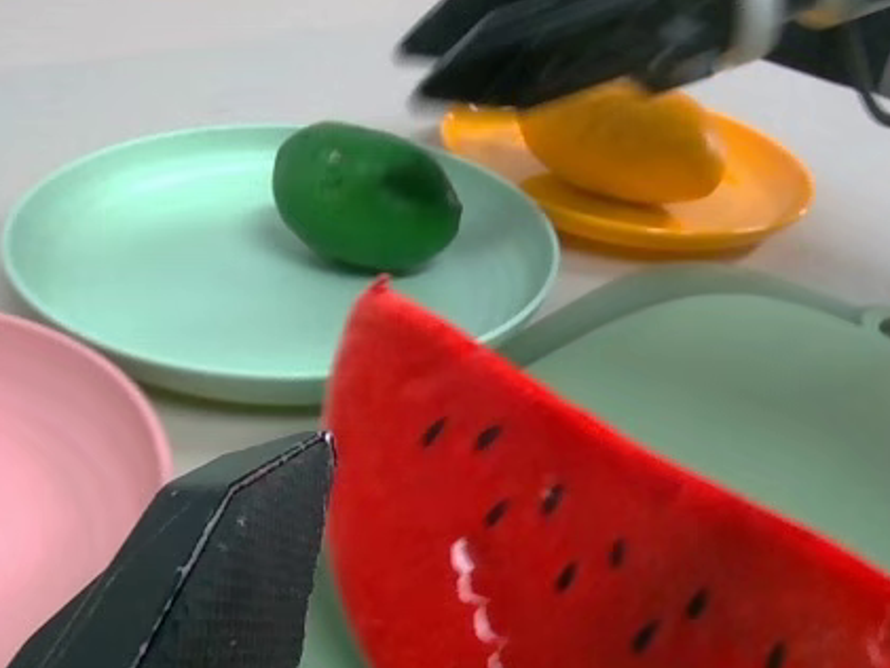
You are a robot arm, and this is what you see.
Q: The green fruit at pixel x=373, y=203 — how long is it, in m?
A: 0.073 m
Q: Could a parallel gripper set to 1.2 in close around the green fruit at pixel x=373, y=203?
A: no
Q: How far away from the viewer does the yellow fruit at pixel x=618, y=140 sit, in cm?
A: 36.9 cm
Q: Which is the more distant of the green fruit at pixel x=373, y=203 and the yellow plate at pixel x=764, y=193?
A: the yellow plate
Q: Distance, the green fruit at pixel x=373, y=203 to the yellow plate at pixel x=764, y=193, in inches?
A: 8.6 in
